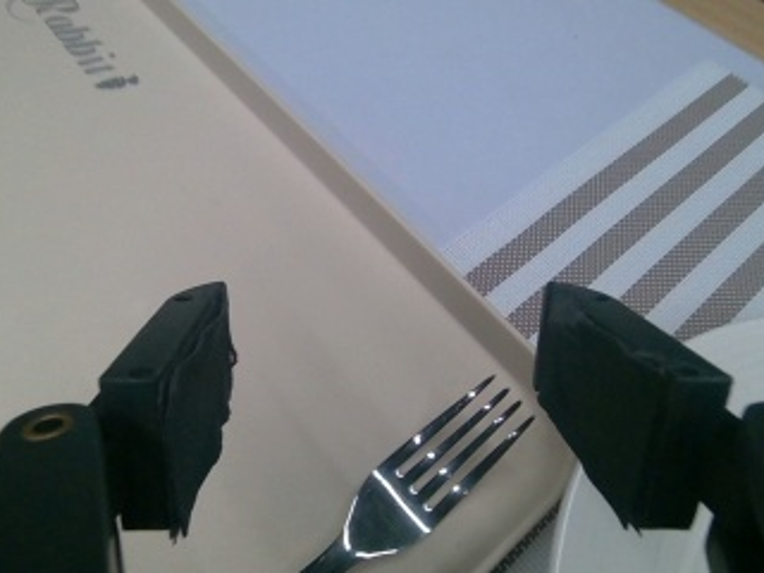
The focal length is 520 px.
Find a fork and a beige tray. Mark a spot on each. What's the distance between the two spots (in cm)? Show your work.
Fork: at (392, 516), depth ≈ 15.9 cm
Beige tray: at (48, 196), depth ≈ 21.2 cm
Offset in the image plane ≈ 17.3 cm
Depth offset = 21.2 - 15.9 = 5.3 cm
Total distance = √(offset in the image plane² + depth offset²) = √(17.3² + 5.3²) = 18.1 cm
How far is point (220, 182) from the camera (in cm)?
21.9
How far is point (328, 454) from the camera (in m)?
0.167
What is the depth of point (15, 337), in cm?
18.2
